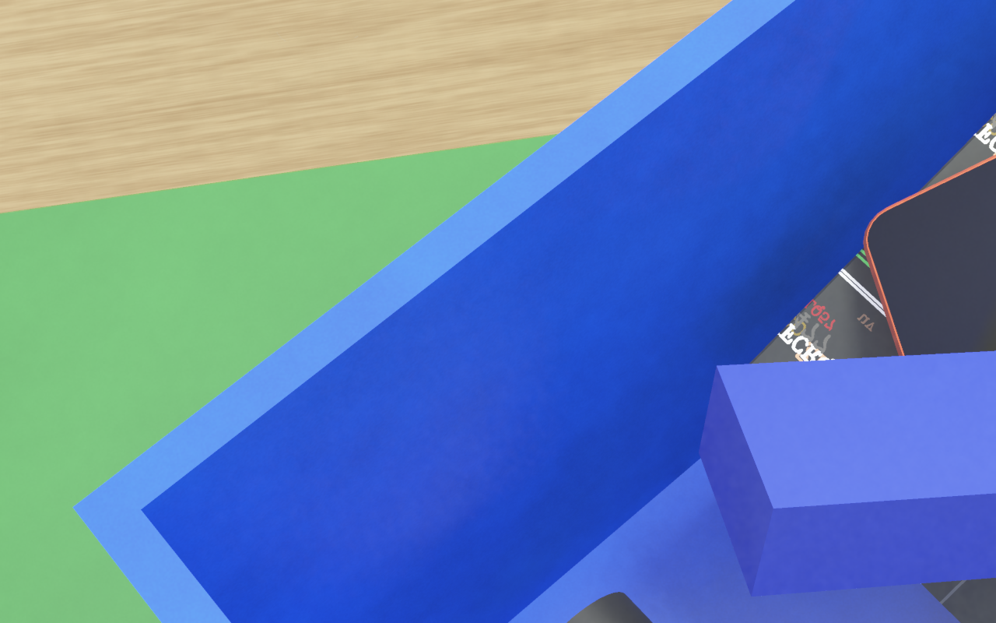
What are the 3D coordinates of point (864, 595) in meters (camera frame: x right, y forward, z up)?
(0.123, 0.558, -0.095)

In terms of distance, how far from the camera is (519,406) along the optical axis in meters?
0.460

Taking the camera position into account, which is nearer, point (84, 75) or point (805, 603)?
point (805, 603)

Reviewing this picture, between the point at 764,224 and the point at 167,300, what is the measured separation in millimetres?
267

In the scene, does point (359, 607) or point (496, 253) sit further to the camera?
point (359, 607)

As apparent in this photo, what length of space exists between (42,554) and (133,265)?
12.4 cm

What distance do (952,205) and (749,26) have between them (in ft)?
0.306

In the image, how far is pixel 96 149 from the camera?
3.920 feet

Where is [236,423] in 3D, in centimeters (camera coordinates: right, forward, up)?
(-5.9, 37.2, -2.5)

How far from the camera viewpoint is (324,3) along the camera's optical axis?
1.082 m

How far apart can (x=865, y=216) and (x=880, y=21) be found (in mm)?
103

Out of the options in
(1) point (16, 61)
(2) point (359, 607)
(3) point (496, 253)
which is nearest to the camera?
(3) point (496, 253)

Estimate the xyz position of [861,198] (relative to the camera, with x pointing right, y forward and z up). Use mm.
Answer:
(116, 530, 36)

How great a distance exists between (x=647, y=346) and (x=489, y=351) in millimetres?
80

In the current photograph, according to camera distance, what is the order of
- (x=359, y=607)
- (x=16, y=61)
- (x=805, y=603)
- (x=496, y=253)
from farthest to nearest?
1. (x=16, y=61)
2. (x=805, y=603)
3. (x=359, y=607)
4. (x=496, y=253)

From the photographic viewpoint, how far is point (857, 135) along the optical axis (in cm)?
49.4

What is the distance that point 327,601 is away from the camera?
18.12 inches

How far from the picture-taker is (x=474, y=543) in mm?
503

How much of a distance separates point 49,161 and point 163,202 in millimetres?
559

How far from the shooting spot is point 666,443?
1.829 ft

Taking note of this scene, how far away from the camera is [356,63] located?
1.138 meters

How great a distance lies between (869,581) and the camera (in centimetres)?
39.1
